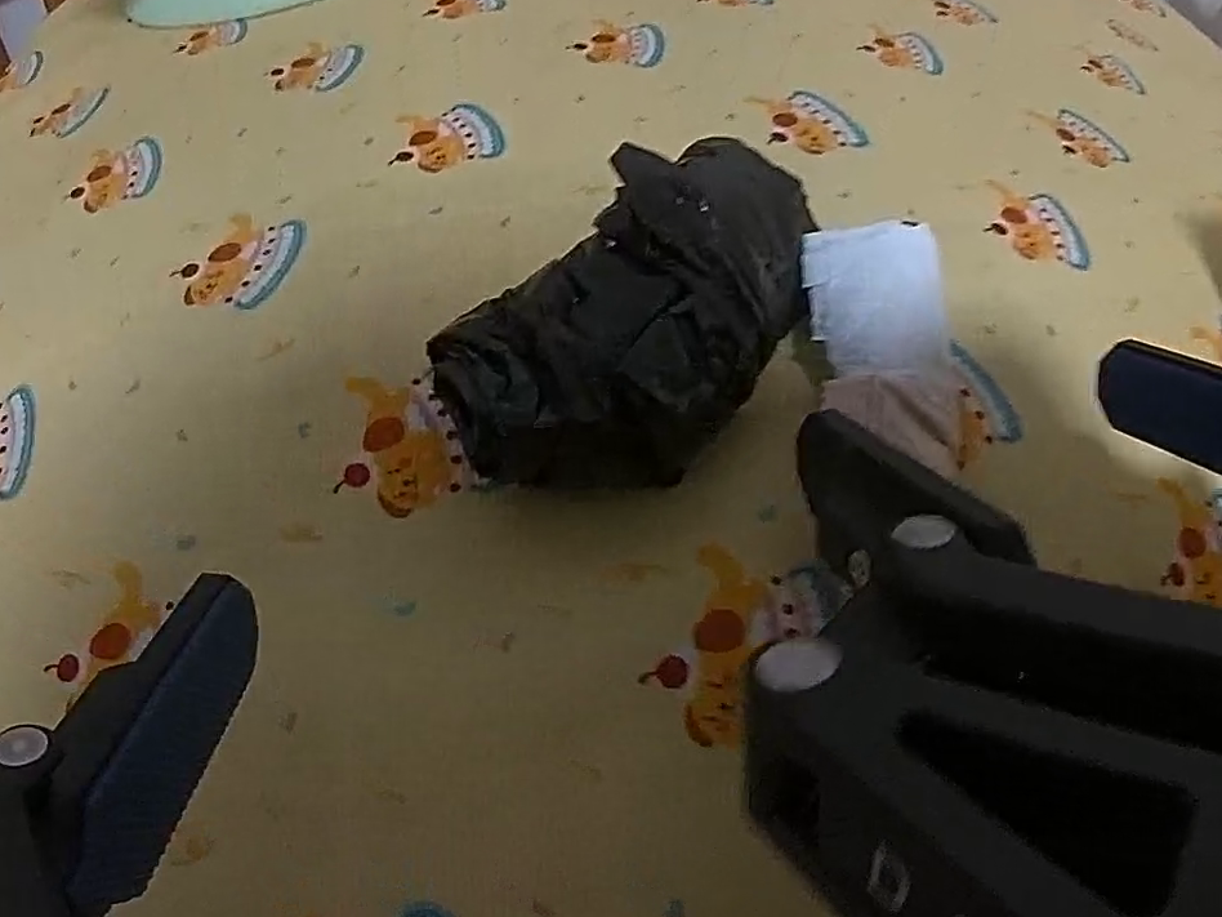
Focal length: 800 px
The distance from the camera to the black bag @ (598, 375) is 0.141 metres.
To grasp the black bag @ (598, 375), the gripper must open about 0.045 metres.
